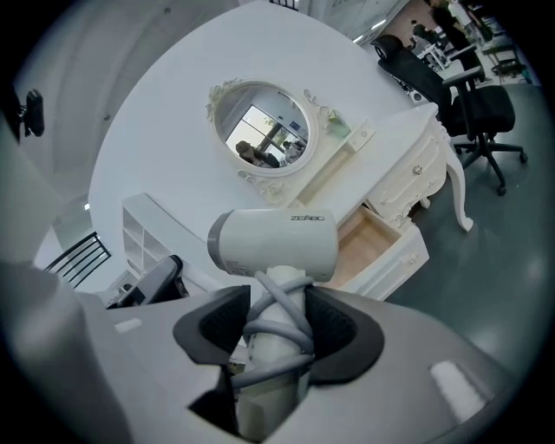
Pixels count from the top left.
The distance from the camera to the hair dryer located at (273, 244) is 9.9 cm.
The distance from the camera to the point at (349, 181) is 46.3 cm.
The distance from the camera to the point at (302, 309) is 9.0 cm.
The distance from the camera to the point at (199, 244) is 96.5 cm.
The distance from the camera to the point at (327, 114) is 55.1 cm.
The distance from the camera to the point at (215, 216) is 90.6 cm.
